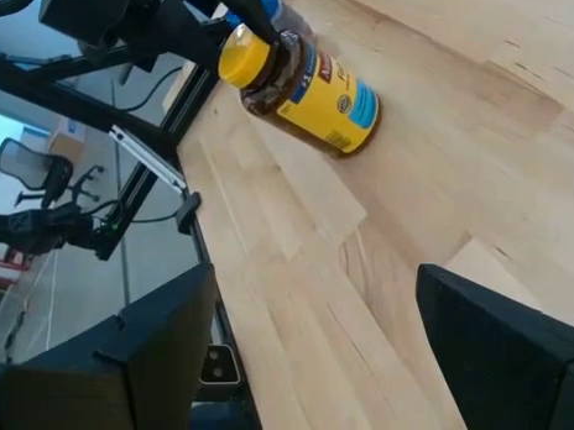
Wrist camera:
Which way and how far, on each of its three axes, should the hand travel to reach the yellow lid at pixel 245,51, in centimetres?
left by 3.7, up by 6.1, forward by 21.4

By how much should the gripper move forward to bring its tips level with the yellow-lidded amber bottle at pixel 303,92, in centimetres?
21.7

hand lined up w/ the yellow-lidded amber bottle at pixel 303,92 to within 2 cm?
No

